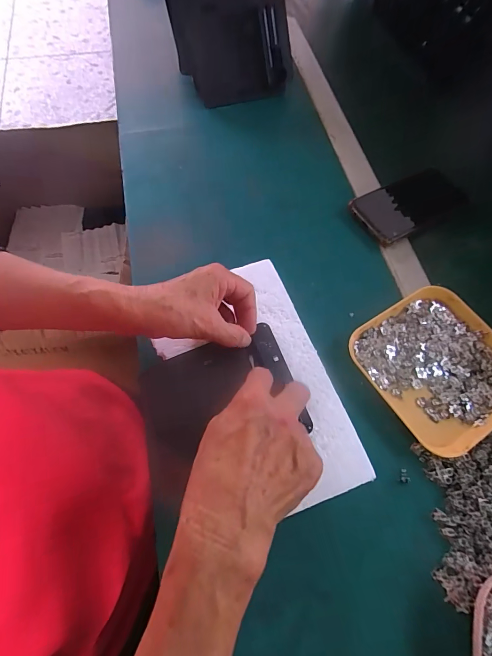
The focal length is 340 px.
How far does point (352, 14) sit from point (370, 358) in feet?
2.77

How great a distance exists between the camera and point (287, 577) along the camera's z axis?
0.29 m

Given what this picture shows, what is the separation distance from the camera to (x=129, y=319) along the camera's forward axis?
0.903ft

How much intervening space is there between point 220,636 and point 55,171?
3.178 feet

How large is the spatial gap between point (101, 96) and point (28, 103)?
1.055 ft

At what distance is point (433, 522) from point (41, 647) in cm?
29.8

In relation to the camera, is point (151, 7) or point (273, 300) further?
point (151, 7)

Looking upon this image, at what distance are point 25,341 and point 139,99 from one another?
1.393ft

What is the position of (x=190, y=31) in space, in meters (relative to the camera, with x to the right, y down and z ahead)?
(-0.081, -0.434, 0.500)

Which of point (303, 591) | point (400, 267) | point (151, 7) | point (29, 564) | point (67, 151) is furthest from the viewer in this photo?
point (67, 151)

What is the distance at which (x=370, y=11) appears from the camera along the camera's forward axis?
2.314 ft

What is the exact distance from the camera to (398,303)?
14.58 inches

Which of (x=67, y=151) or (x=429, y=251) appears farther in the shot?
(x=67, y=151)

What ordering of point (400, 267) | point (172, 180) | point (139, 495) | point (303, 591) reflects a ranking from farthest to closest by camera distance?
point (172, 180) > point (400, 267) > point (139, 495) > point (303, 591)

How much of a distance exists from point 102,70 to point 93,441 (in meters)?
2.04

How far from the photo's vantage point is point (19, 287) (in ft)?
0.88

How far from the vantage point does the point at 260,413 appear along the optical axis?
8.62 inches

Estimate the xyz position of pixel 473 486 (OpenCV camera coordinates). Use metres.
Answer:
(0.201, 0.140, 0.301)

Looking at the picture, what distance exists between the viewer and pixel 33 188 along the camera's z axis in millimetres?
888

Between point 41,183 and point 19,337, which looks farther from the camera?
point 41,183

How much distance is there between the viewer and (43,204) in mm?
925

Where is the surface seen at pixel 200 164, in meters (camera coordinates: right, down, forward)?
(-0.065, -0.230, 0.481)

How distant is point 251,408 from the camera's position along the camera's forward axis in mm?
220
